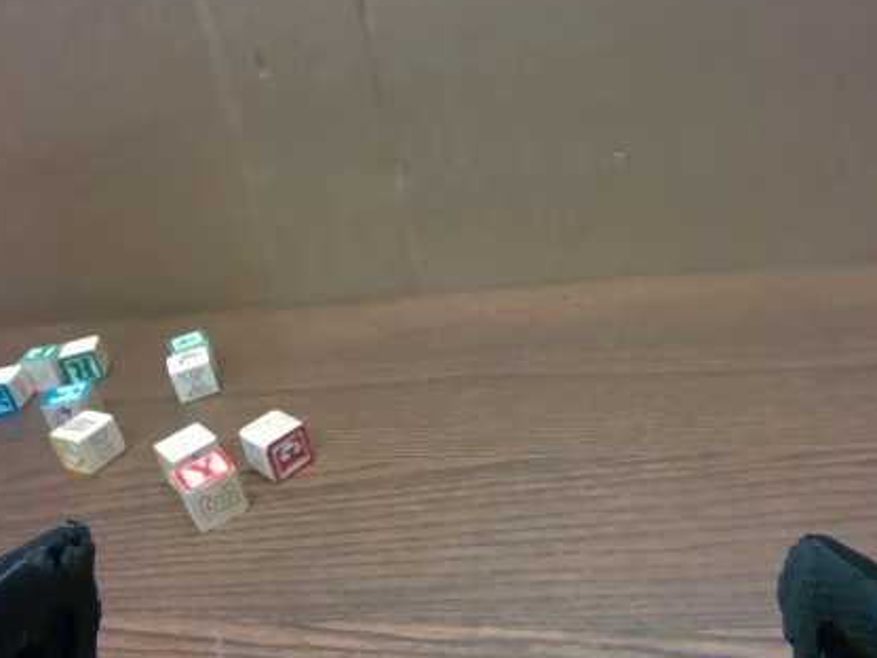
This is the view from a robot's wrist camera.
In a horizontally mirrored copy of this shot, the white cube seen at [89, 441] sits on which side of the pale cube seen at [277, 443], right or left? right
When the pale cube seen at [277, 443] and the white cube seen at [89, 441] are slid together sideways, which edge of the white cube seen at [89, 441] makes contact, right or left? right
